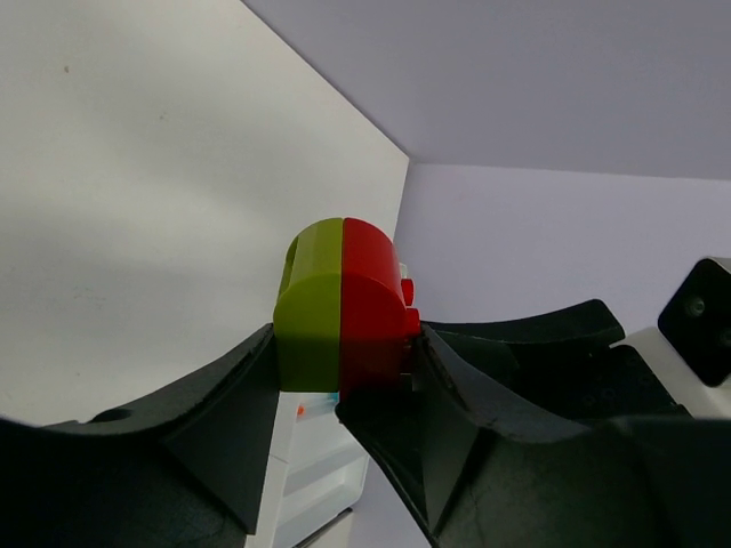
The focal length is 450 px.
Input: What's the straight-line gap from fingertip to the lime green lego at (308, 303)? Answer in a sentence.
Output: From the fingertips, the distance to the lime green lego at (308, 303) comes to 3.1 cm.
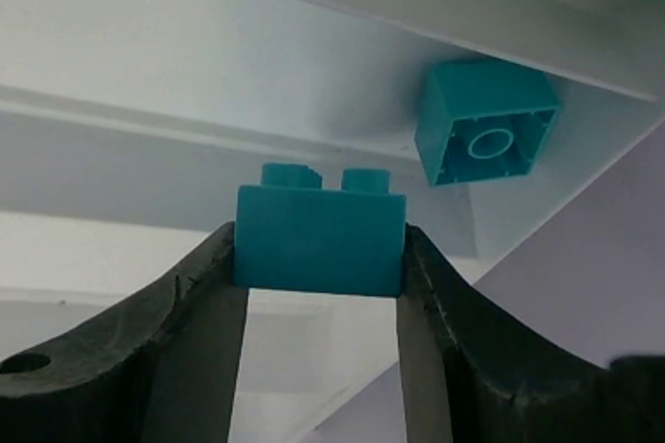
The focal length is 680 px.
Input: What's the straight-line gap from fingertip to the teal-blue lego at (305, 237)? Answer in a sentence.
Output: From the fingertips, the distance to the teal-blue lego at (305, 237) comes to 2.6 cm.
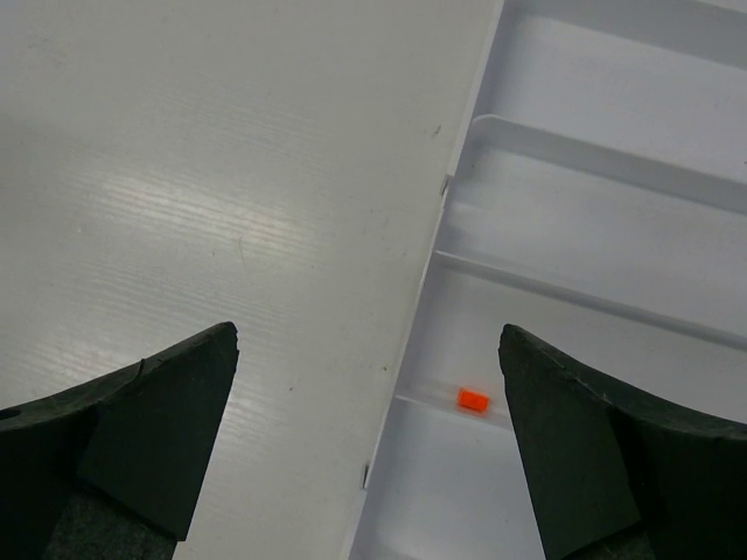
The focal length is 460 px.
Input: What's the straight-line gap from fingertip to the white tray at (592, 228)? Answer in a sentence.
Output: From the fingertips, the distance to the white tray at (592, 228) comes to 19.1 cm.
